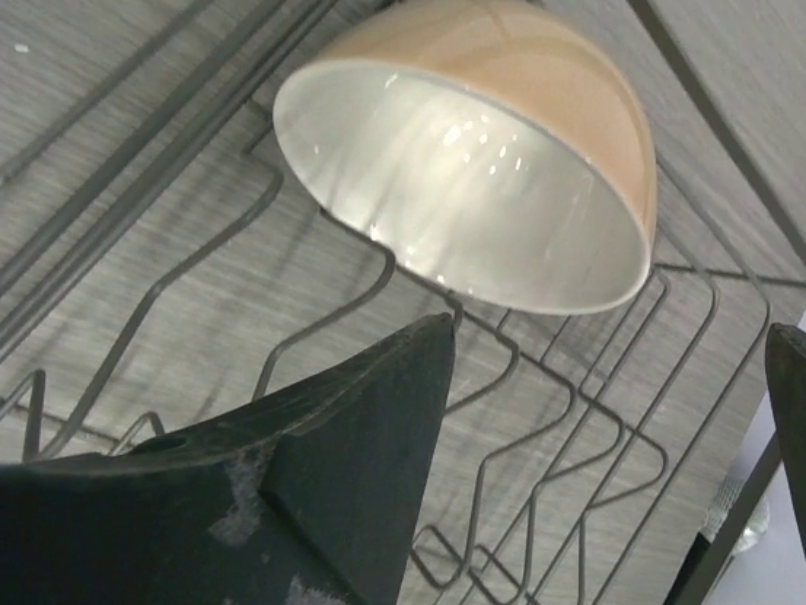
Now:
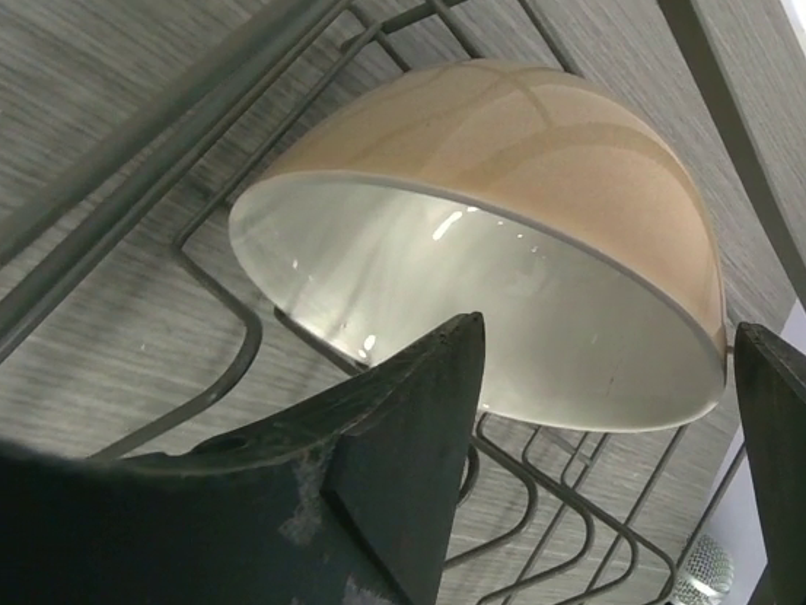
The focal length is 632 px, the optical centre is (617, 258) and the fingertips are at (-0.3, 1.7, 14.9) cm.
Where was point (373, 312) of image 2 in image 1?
[398, 219]
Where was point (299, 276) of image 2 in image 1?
[334, 174]
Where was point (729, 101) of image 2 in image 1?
[658, 22]
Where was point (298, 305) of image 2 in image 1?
[335, 203]
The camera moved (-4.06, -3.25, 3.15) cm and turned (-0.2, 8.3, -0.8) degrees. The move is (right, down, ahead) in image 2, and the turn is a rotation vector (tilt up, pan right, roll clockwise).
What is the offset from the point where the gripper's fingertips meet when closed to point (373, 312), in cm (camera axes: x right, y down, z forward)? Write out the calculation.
Match in image 1: (398, 219)
Lens distortion: small
Corrected for the turn = (398, 219) rotated by (0.2, -8.3, 0.8) degrees = (290, 210)
Parallax in y = 210 - 312 = -102 px
Pixels from centre = 210 - 258 = -48 px
Depth = (focal length * move down - pixels from centre * move ahead) / parallax = (632 * (-3.25) - (-48) * 3.15) / (-102) = (-2054 - (-151.2)) / (-102) = -1902.8 / (-102) = 18.7 cm
Right of the camera = (x - centre x) * depth / focal length = (373 - 617) * 18.7 / 632 = -7.2 cm
Down from the camera = (y - centre y) * depth / focal length = (312 - 258) * 18.7 / 632 = 1.6 cm
Offset = (right, down, depth) - fingertips = (-7.2, 1.6, 18.7) - (-0.3, 1.7, 14.9) = (-6.9, -0.1, 3.8) cm
Between the fingers? no
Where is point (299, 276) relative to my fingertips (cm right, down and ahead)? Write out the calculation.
Match in image 1: (334, 174)
Lens distortion: small
Corrected for the turn = (334, 174) rotated by (0.2, -8.3, 0.8) degrees = (217, 160)
Parallax in y = 160 - 276 = -116 px
Pixels from centre = 160 - 258 = -98 px
Depth = (focal length * move down - pixels from centre * move ahead) / parallax = (632 * (-3.25) - (-98) * 3.15) / (-116) = (-2054 - (-308.7)) / (-116) = -1745.3 / (-116) = 15.0 cm
Right of the camera = (x - centre x) * depth / focal length = (299 - 617) * 15.0 / 632 = -7.5 cm
Down from the camera = (y - centre y) * depth / focal length = (276 - 258) * 15.0 / 632 = 0.4 cm
Offset = (right, down, depth) - fingertips = (-7.5, 0.4, 15.0) - (-0.3, 1.7, 14.9) = (-7.2, -1.3, 0.1) cm
Between the fingers? no
